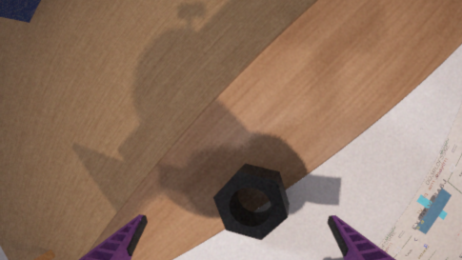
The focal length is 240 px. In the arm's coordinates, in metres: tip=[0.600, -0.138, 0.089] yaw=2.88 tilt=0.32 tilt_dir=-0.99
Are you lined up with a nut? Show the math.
Nut: at (248, 218)
Spot straight below the gripper: (247, 203)
Gap right in the picture: about 0.003 m
Gap up in the picture: about -0.006 m
Picture right, in the arm's axes = (cos(yaw), sin(yaw)) = (cos(2.88), sin(2.88)) = (-0.966, 0.259)
Picture up, in the arm's axes = (-sin(yaw), cos(yaw)) = (-0.259, -0.966)
Move = gap right * picture right + gap up * picture up = 0.003 * (-0.966, 0.259) + (-0.006) * (-0.259, -0.966) = (-0.001, 0.007) m
New position = tip + move = (0.600, -0.138) + (-0.001, 0.007) = (0.599, -0.131) m
Distance to move = sqrt((-0.001)^2 + 0.007^2) = 0.007 m
Lined up (within 0.02 m)? 0.007 < 0.02, so yes
